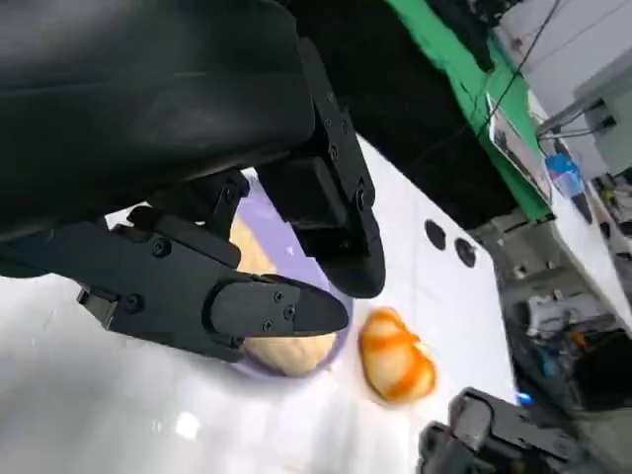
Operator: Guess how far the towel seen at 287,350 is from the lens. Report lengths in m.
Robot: Approximately 0.296 m.
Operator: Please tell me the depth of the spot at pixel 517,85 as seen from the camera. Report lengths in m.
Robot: 1.323 m from the camera.
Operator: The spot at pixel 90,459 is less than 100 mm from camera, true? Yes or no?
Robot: No
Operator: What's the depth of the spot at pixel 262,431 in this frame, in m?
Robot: Approximately 0.300 m.
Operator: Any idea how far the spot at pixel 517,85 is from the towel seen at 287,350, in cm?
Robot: Just about 138.6 cm.
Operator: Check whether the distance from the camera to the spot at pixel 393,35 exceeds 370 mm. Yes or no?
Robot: Yes
